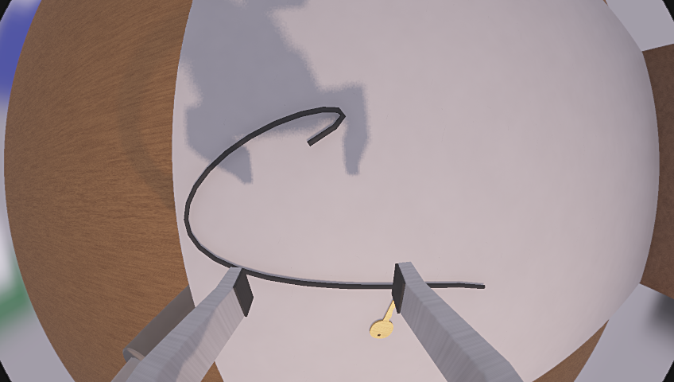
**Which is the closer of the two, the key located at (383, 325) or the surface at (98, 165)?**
the key located at (383, 325)

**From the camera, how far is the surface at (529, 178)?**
0.232 m

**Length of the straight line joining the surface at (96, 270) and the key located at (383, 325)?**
1.904 m

